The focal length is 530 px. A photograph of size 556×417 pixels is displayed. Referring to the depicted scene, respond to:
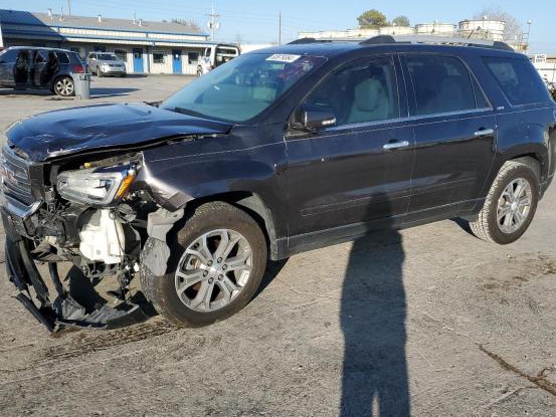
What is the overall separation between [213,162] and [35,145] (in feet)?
3.58

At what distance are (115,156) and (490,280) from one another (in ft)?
10.7

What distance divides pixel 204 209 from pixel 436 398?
1.82 m

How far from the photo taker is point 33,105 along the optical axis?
18.6 meters

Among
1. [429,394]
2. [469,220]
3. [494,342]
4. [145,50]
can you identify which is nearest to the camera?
[429,394]

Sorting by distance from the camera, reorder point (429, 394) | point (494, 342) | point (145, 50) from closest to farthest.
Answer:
point (429, 394) < point (494, 342) < point (145, 50)

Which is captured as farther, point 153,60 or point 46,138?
point 153,60

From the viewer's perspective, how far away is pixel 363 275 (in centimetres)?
460

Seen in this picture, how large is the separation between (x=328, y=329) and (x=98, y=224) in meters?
1.69

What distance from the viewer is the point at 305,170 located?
3.85 m

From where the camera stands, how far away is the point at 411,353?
3.40 m

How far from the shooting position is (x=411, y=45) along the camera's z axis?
4626 mm

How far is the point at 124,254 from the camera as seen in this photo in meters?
3.49

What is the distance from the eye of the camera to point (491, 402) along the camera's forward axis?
2.93 m

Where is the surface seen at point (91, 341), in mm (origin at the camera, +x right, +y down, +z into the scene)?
(-1209, 863, 3478)

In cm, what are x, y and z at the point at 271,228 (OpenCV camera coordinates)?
(-4, 15, 386)

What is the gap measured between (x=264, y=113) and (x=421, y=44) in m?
1.82

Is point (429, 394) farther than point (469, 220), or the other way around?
point (469, 220)

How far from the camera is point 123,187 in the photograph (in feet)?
10.5

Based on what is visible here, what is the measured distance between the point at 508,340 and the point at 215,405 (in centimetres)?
206

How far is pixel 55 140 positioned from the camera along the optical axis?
331 cm

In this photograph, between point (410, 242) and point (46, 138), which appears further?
point (410, 242)

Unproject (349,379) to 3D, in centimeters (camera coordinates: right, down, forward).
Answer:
(42, 101, 311)
